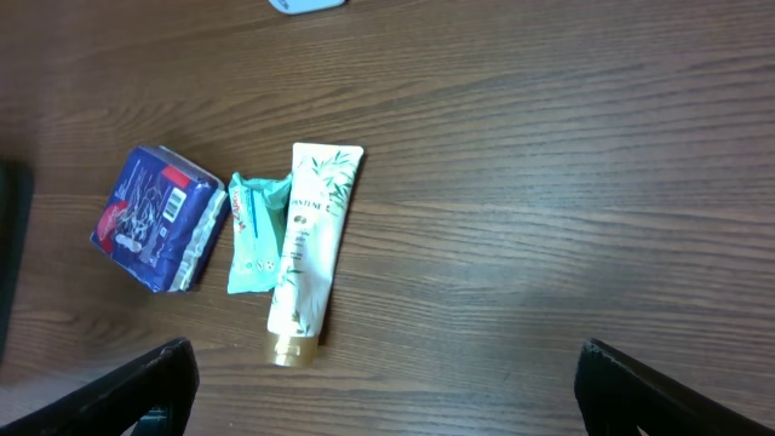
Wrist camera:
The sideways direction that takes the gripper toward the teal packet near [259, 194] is left.
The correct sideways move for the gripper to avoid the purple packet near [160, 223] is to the right.
